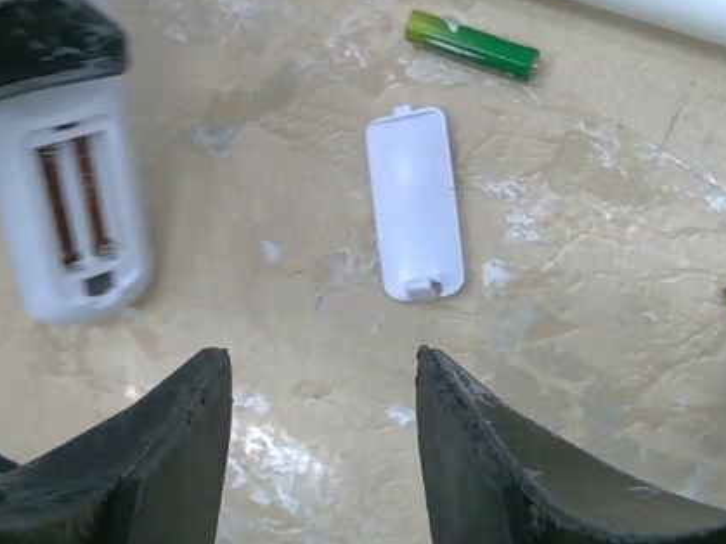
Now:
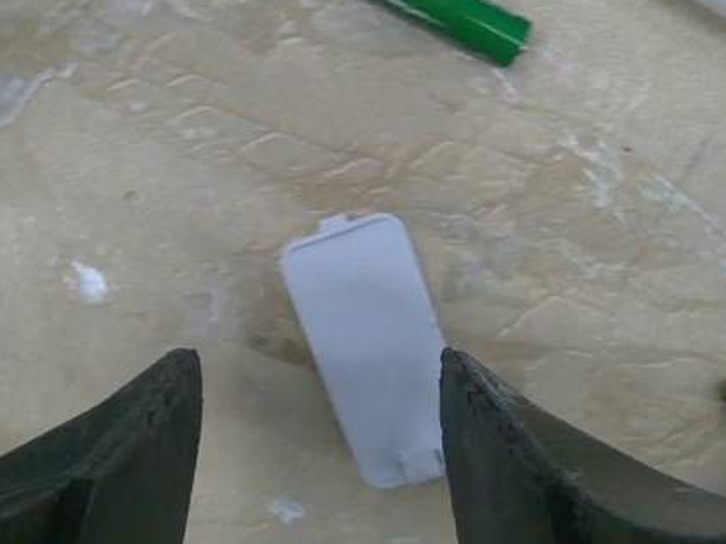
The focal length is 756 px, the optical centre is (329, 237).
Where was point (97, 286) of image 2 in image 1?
[274, 254]
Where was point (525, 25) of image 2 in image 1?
[535, 53]
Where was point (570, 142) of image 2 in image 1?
[580, 127]
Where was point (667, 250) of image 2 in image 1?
[662, 193]
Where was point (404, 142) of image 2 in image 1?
[468, 139]
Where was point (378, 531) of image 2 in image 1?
hidden
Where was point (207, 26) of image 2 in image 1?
[342, 84]
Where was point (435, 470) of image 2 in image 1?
[510, 376]
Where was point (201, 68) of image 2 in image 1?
[339, 108]
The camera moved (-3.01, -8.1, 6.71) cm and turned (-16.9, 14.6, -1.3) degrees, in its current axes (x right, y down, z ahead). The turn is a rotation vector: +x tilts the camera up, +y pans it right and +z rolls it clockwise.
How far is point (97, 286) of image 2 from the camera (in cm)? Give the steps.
Same point in image 1: (274, 254)
Lens distortion: small
With the camera's turn undone = (274, 254) rotated by (16.9, -14.6, 1.3) degrees = (67, 15)
Parallax in y = 15 − 286 = -271 px
Pixels from centre = 15 − 237 = -222 px
Depth = (focal length × move down − pixels from centre × move ahead) ÷ parallax = (756 × (-8.1) − (-222) × 6.71) ÷ (-271) = (-6123.6 − (-1489.62)) ÷ (-271) = -4633.98 ÷ (-271) = 17.1 cm
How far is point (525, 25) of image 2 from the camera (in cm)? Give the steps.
Same point in image 1: (535, 53)
Lens distortion: small
With the camera's turn undone = (535, 53) rotated by (16.9, -14.6, 1.3) degrees = (356, -194)
Parallax in y = -194 − 25 = -219 px
Pixels from centre = -194 − 237 = -431 px
Depth = (focal length × move down − pixels from centre × move ahead) ÷ parallax = (756 × (-8.1) − (-431) × 6.71) ÷ (-219) = (-6123.6 − (-2892.01)) ÷ (-219) = -3231.59 ÷ (-219) = 14.8 cm
